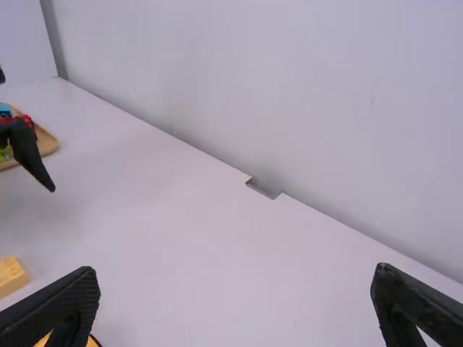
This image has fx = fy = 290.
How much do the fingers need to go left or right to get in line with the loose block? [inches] 9.7 to the left
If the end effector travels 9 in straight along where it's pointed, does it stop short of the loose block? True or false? False.
